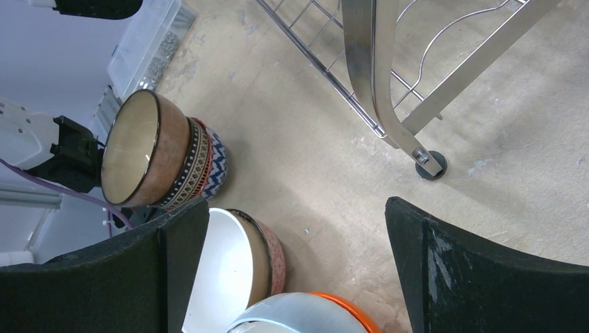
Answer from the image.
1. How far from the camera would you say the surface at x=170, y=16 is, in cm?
I'd say 50.7 cm.
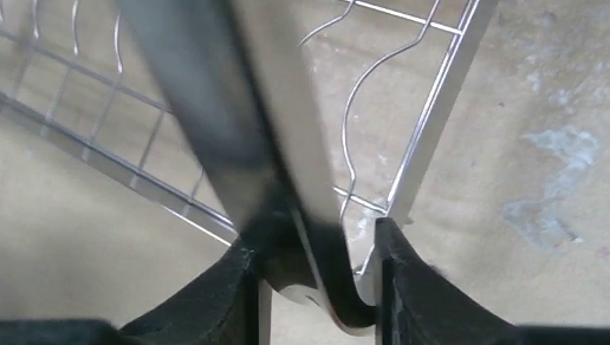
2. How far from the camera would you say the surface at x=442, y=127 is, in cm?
I'd say 25.7 cm.
